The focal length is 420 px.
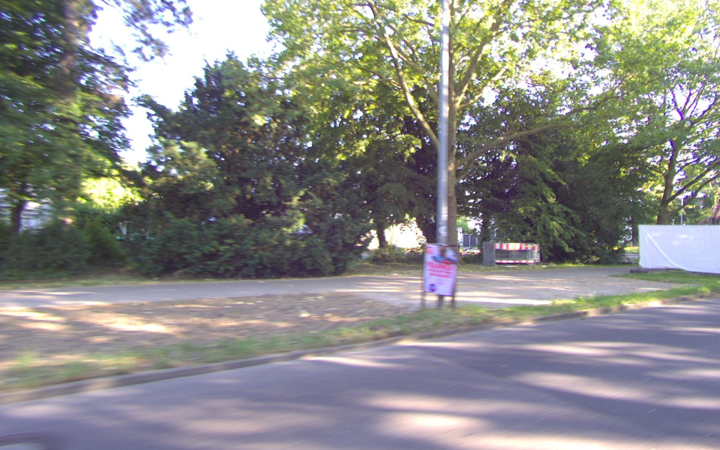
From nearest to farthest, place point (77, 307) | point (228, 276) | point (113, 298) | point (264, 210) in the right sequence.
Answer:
point (77, 307) → point (113, 298) → point (228, 276) → point (264, 210)

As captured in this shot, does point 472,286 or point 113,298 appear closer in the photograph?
point 113,298

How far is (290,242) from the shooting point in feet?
42.4

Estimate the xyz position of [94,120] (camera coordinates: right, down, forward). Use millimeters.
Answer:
(-8845, -3330, 13582)

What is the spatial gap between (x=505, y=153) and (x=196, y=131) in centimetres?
1659

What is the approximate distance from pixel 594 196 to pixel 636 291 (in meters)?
14.1

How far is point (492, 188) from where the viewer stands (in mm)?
22792

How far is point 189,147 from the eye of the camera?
520 inches

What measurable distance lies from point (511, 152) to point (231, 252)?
17273mm

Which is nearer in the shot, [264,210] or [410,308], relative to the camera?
[410,308]

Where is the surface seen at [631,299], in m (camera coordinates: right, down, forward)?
(6.57, 1.75, 10.27)

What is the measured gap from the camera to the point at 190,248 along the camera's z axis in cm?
1256

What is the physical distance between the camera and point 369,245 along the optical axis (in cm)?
1470

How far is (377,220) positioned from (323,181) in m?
5.19

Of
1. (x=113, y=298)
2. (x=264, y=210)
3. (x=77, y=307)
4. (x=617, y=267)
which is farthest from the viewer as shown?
(x=617, y=267)

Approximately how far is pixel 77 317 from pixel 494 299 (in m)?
9.13

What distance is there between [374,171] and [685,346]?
1670cm

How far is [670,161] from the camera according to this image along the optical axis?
30279 millimetres

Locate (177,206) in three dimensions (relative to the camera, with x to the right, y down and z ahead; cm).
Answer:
(-664, -64, 1491)

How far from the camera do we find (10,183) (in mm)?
13134

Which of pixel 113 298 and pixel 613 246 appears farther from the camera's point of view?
pixel 613 246

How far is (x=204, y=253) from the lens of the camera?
12406 mm

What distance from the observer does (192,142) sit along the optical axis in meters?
13.2
